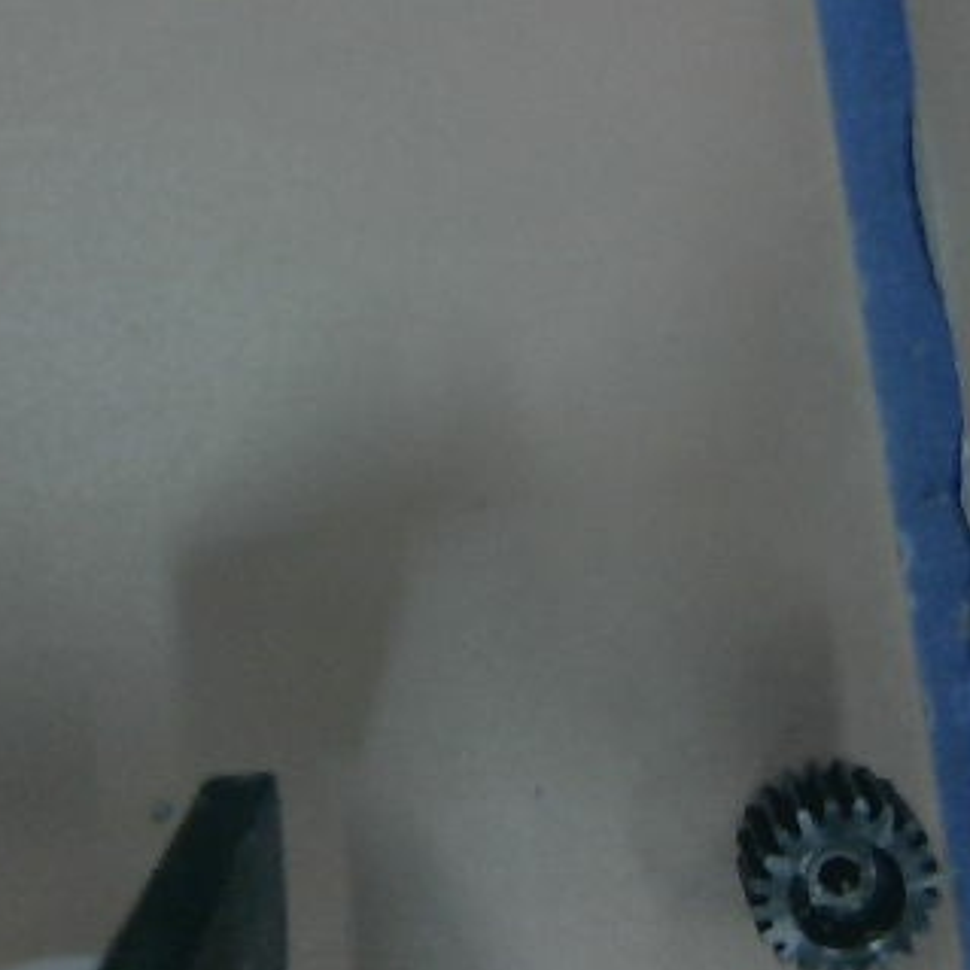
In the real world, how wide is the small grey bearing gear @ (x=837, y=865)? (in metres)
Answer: 0.022 metres
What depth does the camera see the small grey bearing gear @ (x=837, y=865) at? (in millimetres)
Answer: 163 millimetres
